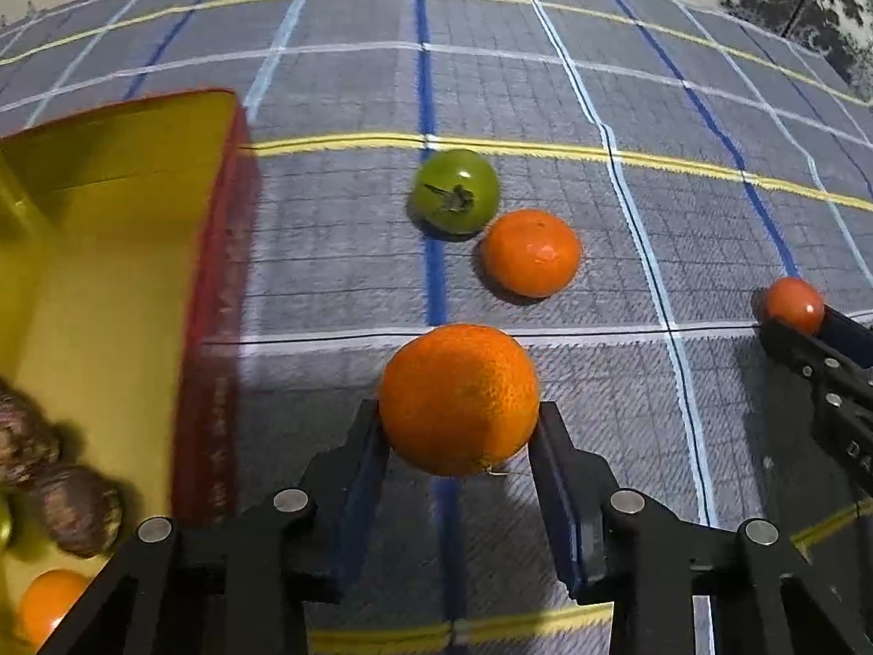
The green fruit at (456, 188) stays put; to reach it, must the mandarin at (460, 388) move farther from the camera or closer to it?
farther
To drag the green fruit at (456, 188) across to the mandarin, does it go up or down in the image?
down
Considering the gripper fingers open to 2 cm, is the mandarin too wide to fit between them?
yes
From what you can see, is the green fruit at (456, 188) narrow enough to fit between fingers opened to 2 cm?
no
